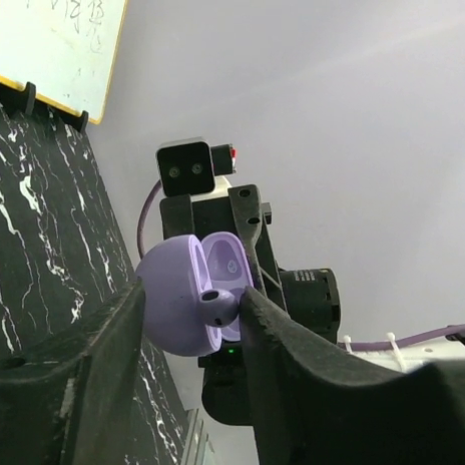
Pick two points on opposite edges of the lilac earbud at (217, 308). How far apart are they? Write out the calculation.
Actual span ~ 1.4 cm
Edge pixels: (217, 289), (217, 327)
Span in the image = 327 - 289 = 38 px
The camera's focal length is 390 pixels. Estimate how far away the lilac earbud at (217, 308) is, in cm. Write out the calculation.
Depth = focal length * actual span / span in the image = 390 * 1.4 / 38 = 14.4 cm
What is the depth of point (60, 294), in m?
0.40
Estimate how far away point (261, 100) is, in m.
0.63
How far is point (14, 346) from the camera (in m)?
0.31
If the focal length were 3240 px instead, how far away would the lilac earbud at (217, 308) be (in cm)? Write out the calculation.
Depth = focal length * actual span / span in the image = 3240 * 1.4 / 38 = 119.4 cm
